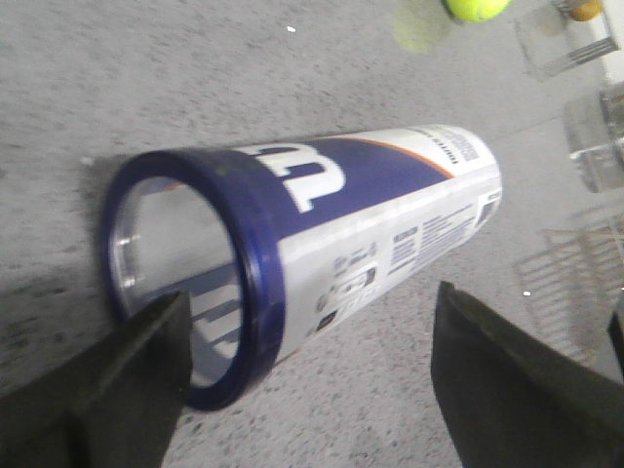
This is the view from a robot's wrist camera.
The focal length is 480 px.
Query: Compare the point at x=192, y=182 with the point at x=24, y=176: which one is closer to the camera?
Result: point at x=192, y=182
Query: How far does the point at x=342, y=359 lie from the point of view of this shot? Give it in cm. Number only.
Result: 24.7
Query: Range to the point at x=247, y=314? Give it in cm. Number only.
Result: 12.4
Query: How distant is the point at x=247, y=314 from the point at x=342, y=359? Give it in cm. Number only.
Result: 13.6
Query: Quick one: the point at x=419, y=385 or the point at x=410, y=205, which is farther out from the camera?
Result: point at x=419, y=385
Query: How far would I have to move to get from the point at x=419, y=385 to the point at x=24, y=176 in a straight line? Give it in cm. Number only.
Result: 23.8
